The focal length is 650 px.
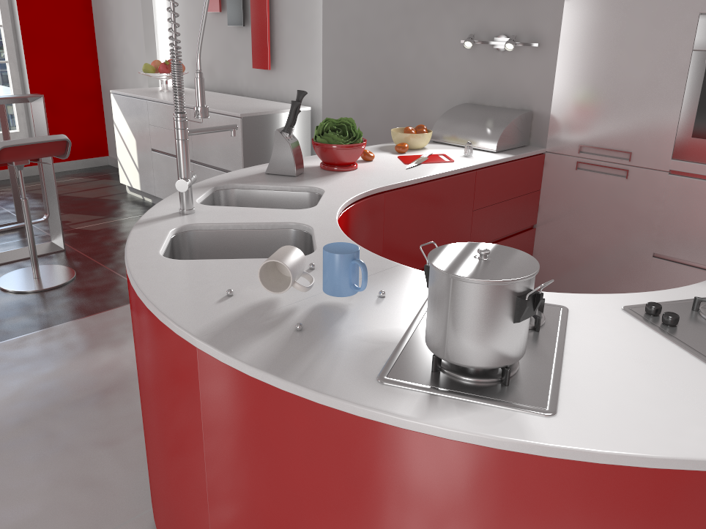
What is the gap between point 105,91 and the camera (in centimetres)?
645

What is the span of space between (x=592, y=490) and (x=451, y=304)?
13.8 inches

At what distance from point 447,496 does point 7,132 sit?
4.47 m

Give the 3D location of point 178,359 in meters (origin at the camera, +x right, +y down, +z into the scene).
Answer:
(-0.36, 0.20, 1.34)

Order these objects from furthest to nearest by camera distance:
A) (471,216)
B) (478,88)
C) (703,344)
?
(478,88) > (471,216) > (703,344)

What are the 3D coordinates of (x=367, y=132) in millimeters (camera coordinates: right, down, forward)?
(90, -833, 4079)

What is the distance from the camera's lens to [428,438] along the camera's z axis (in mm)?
1016

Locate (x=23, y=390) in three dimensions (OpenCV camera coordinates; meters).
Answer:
(-1.36, 0.52, 2.69)

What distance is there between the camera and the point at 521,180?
10.4ft

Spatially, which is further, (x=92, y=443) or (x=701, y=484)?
(x=92, y=443)

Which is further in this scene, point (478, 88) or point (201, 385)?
point (478, 88)

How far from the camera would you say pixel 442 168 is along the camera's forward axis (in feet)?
9.03

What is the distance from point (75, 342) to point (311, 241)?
1721 mm

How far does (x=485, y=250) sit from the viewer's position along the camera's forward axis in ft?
3.62

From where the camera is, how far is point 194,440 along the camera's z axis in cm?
137

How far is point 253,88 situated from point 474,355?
4.44 m

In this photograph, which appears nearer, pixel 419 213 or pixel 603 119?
pixel 419 213

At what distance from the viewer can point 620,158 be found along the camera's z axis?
9.85ft

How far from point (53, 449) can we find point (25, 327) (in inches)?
43.7

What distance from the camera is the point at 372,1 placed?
380 centimetres

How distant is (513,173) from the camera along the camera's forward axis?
3.09 meters

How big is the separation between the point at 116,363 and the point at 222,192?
1.03 meters

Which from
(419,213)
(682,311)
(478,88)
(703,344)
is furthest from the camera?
(478,88)
